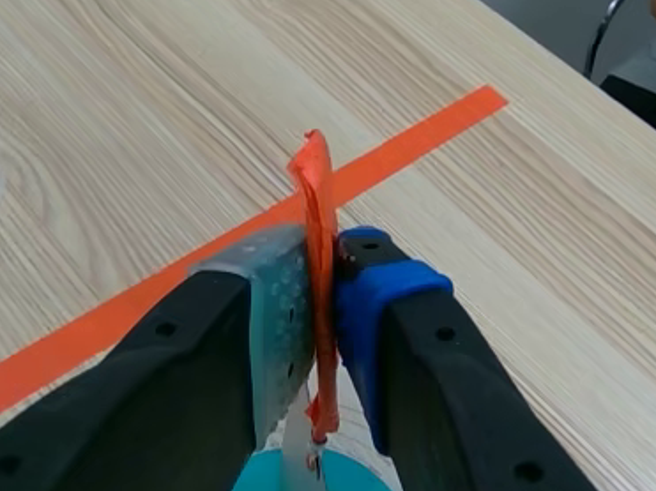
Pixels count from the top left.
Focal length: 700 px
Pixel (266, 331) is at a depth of 11 cm.
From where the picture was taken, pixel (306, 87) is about 41 cm away.
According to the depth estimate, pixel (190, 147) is 37 cm from the camera.
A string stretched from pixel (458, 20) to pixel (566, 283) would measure 21 cm.
